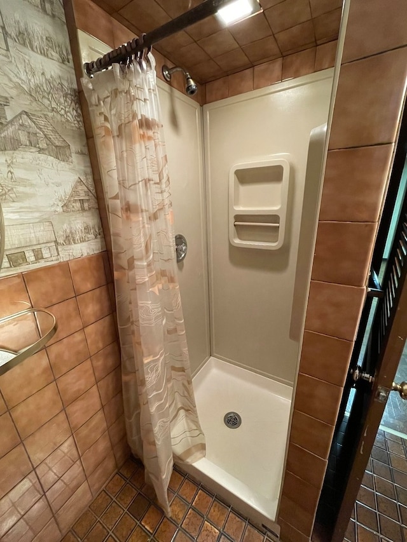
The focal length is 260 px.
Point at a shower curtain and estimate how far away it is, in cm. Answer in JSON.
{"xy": [145, 272], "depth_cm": 97.8}
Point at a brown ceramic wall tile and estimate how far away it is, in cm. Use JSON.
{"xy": [355, 183], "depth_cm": 65.1}
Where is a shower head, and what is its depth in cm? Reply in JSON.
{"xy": [187, 77], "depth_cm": 117.2}
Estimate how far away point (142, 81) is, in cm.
87.5
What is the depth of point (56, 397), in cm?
99.8
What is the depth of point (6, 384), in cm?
86.3
